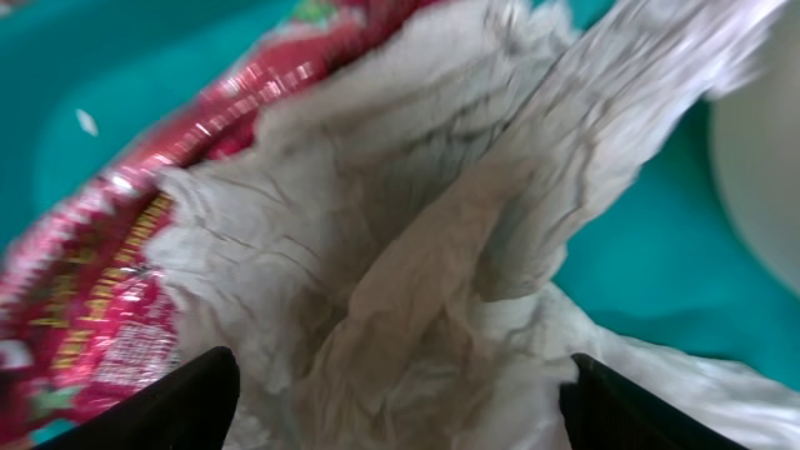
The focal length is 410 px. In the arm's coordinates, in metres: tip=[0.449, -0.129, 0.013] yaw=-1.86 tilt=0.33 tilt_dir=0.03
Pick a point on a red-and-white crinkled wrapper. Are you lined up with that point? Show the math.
Red-and-white crinkled wrapper: pixel (88, 311)
Spot straight below the gripper: (397, 369)
Offset right in the picture ≈ -0.072 m
Offset up in the picture ≈ 0.013 m
Picture right, in the arm's axes = (cos(yaw), sin(yaw)) = (cos(-1.86), sin(-1.86)) = (-0.285, -0.958)
Picture up, in the arm's axes = (-sin(yaw), cos(yaw)) = (0.958, -0.285)
Move = offset right × picture right + offset up × picture up = -0.072 × (-0.285, -0.958) + 0.013 × (0.958, -0.285) = (0.033, 0.065) m
New position = tip + move = (0.449, -0.129) + (0.033, 0.065) = (0.482, -0.064) m
Length of the move = √(0.033² + 0.065²) = 0.073 m
Lined up (within 0.02 m)? 0.073 ≥ 0.02, so no
